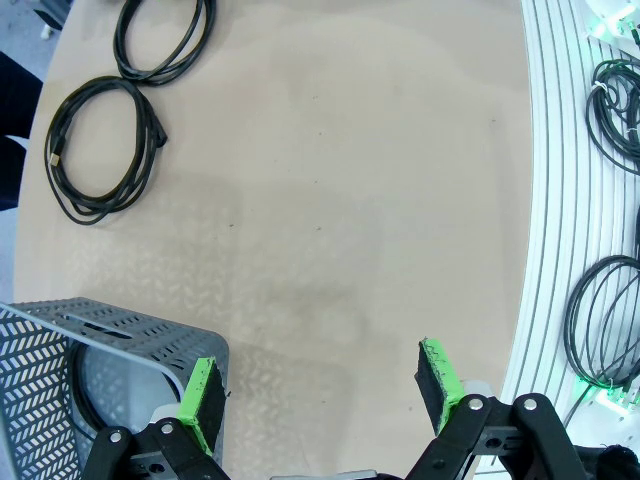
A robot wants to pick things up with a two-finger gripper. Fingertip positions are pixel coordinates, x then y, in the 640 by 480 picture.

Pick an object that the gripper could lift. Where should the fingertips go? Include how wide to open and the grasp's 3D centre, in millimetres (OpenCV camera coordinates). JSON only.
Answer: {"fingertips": [[66, 205], [82, 181]], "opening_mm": 36, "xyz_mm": [-275, -57, 339]}

